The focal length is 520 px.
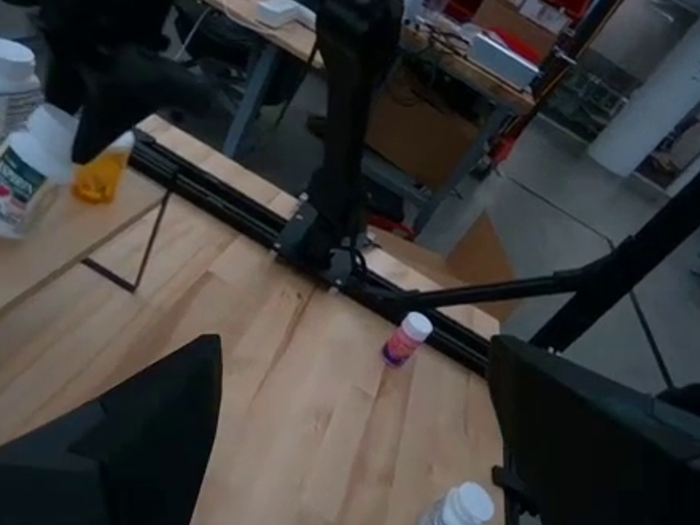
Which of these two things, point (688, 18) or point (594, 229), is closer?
point (594, 229)

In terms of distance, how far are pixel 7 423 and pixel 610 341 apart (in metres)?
3.628

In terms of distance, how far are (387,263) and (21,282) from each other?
25.77 inches

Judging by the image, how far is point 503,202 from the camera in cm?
422.4

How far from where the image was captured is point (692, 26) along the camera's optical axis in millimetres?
5503

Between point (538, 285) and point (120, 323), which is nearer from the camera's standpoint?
point (120, 323)

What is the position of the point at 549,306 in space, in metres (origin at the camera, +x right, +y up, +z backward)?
(1.109, -0.246, -2.948)

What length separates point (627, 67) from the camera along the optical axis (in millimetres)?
5819

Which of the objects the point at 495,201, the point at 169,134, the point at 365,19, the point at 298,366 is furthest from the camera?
the point at 495,201

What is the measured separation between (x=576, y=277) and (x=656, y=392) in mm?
3021

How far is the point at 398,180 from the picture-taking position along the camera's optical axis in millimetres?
2648

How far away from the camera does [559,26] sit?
277.4cm

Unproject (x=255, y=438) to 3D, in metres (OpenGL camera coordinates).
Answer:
(-0.101, -0.186, -0.535)

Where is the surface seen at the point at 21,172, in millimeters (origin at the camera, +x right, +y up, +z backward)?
(-228, 63, -341)

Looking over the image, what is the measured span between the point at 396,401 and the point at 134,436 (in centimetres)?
65.0

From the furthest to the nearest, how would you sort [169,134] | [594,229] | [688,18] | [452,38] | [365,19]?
[688,18] > [594,229] > [452,38] > [169,134] > [365,19]

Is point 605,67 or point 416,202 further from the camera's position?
point 605,67

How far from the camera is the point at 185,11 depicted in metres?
2.459

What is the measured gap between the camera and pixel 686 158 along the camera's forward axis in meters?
6.043

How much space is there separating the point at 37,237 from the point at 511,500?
61.2 cm

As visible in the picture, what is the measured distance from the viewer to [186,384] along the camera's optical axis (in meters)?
0.080

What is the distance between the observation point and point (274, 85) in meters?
2.590

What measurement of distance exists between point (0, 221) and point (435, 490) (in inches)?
20.61
